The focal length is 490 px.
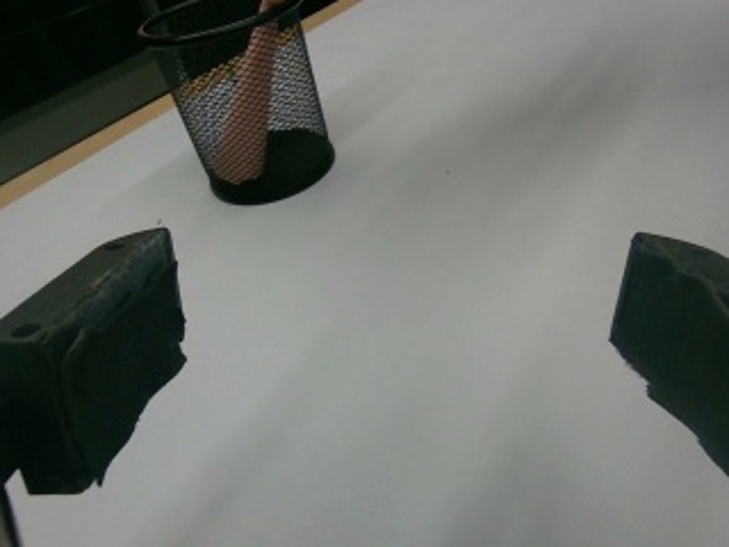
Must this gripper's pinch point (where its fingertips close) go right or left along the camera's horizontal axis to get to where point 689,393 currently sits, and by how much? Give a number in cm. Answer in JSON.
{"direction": "right", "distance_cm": 4.0}

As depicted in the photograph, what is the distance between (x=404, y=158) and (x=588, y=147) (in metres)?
0.106

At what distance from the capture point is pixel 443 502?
14.7 cm

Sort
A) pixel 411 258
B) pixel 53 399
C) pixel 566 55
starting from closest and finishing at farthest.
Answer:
pixel 53 399
pixel 411 258
pixel 566 55

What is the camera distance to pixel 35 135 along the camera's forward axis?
150.9 centimetres

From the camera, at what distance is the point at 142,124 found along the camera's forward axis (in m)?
0.476

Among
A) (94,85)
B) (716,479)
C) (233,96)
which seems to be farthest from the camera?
(94,85)

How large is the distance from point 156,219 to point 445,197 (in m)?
0.177

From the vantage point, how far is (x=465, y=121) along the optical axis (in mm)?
327

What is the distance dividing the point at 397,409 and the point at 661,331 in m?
0.108

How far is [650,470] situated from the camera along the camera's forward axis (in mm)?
143

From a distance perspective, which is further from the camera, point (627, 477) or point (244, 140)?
point (244, 140)

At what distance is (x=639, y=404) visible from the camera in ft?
0.523

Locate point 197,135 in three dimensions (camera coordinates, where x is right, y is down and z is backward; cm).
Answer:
(-9.5, -7.8, -27.8)

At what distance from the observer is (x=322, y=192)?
0.291m

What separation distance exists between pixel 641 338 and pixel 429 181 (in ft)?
0.680

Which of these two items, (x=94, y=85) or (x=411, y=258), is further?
(x=94, y=85)

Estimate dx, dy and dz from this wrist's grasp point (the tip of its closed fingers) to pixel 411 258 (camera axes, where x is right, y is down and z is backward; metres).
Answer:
(0.012, -0.013, -0.120)

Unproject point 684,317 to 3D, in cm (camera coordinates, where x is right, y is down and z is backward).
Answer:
(4.8, 0.7, -7.4)

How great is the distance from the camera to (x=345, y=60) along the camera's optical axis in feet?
1.526

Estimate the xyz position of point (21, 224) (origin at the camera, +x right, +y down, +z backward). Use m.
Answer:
(-0.233, -0.033, -0.331)

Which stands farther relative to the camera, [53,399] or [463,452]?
[463,452]

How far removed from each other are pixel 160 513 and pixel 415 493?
8.4 cm

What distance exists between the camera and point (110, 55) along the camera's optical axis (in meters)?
1.646

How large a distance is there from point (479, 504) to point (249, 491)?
0.239 feet

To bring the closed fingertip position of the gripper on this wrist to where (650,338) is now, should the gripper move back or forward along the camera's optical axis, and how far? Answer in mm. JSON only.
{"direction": "back", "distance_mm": 31}

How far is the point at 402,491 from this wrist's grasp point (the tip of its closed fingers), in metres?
0.072
